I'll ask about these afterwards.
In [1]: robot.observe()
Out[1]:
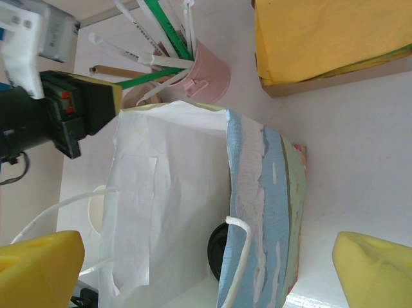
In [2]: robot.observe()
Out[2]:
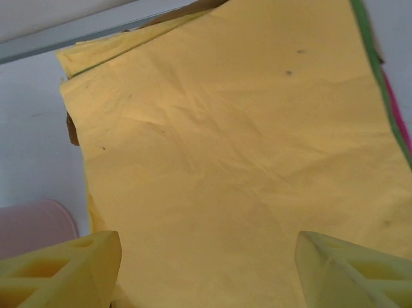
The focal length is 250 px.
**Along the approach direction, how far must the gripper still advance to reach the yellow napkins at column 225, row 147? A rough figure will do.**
about 8 cm

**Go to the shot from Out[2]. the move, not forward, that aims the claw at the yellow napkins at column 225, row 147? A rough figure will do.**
right: 1 cm; up: 0 cm

